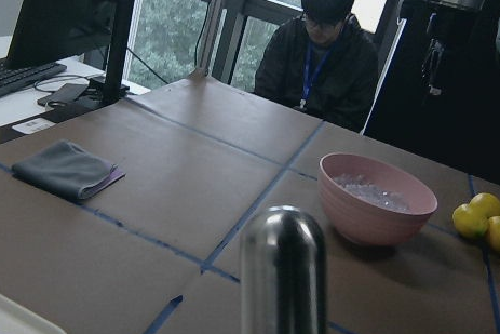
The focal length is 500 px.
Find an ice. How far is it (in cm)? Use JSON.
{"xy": [354, 181], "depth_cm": 92.5}
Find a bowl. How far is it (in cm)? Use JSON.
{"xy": [372, 206], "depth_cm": 75.0}
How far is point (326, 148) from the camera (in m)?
1.204
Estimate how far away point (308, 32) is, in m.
2.006
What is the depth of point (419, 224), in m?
0.772
